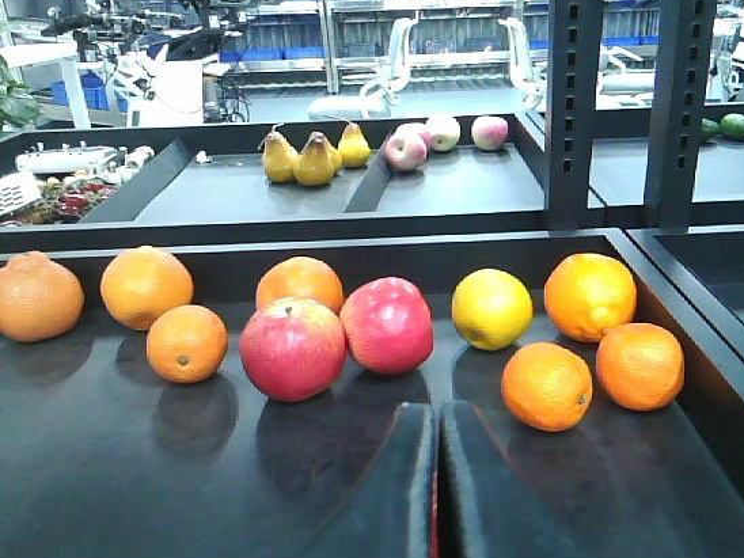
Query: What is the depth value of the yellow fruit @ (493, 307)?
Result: It's about 66.6 cm away.
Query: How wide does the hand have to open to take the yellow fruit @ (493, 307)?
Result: About 8.1 cm across.
